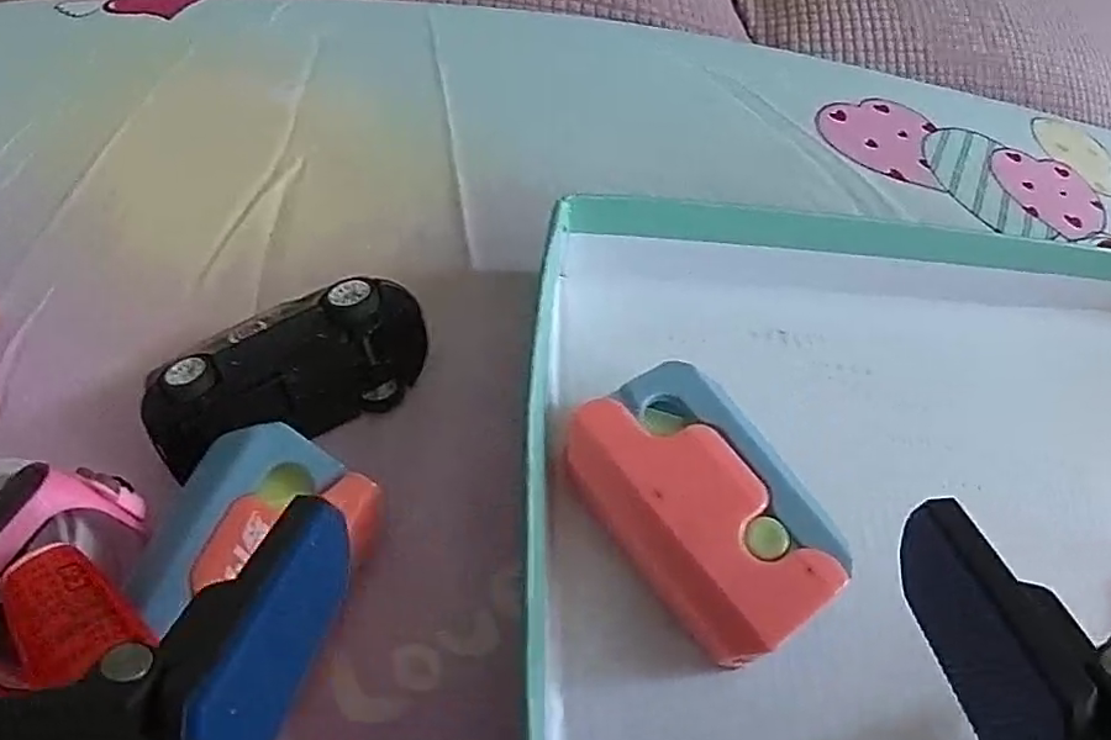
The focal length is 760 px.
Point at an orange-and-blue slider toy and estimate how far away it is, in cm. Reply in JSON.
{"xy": [707, 524], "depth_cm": 15.7}
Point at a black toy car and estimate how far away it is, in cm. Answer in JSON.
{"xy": [291, 368], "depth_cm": 16.4}
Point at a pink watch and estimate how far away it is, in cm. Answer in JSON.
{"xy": [32, 528], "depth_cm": 11.3}
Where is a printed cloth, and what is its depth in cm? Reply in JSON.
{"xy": [131, 146], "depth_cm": 22.2}
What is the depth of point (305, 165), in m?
0.23
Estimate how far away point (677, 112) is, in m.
0.28
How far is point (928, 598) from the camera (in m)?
0.10
